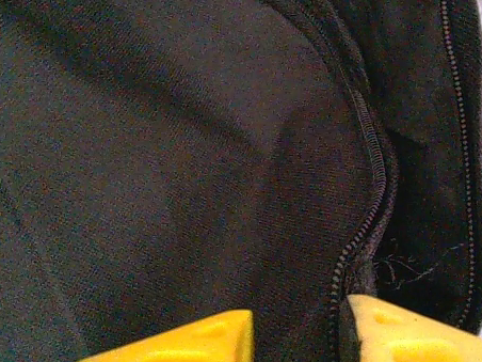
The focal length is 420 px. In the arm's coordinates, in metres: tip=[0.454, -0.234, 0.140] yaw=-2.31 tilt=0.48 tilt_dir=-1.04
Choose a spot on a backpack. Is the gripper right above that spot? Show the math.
Backpack: pixel (218, 103)
Going straight down, the gripper lands at: (268, 245)
Error right in the image ≈ -0.020 m
Error up in the image ≈ 0.064 m
Image right, in the arm's axes = (cos(yaw), sin(yaw)) = (cos(-2.31), sin(-2.31)) = (-0.674, -0.739)
Image up, in the arm's axes = (-sin(yaw), cos(yaw)) = (0.739, -0.674)
Move = error right * image right + error up * image up = -0.020 * (-0.674, -0.739) + 0.064 * (0.739, -0.674) = (0.061, -0.028) m
New position = tip + move = (0.454, -0.234) + (0.061, -0.028) = (0.515, -0.262) m
Length of the move = sqrt(0.061^2 + (-0.028)^2) = 0.067 m
Lined up (within 0.02 m)? 0.067 >= 0.02, so no
